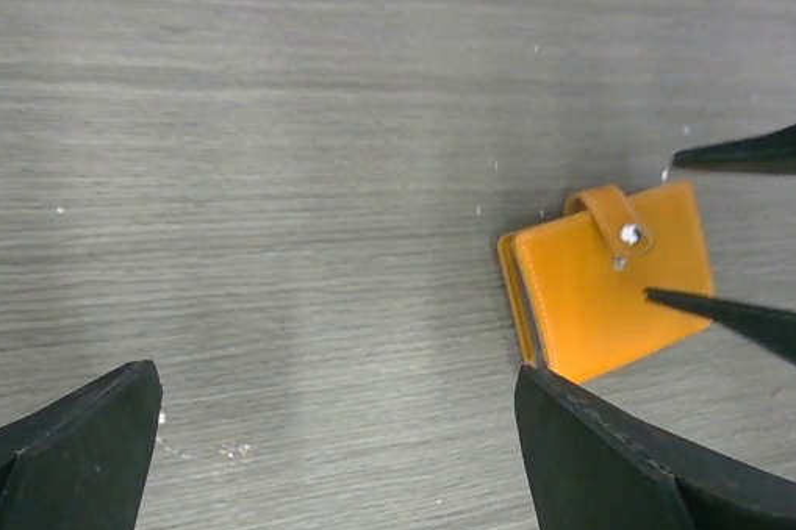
Query: Please find the distance between the wallet located at column 599, row 296 and the gripper's fingertips. Measure in centimeters. Tell me briefly.
Result: About 19.5 centimetres straight-line.
